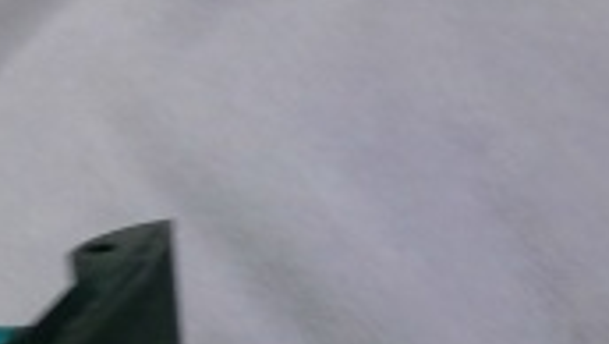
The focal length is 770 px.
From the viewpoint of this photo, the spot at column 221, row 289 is 18.5 cm away.
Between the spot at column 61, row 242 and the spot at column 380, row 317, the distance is 8.4 cm.
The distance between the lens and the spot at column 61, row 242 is 20.0 cm.
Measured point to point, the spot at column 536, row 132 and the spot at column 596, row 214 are 3.3 cm apart.
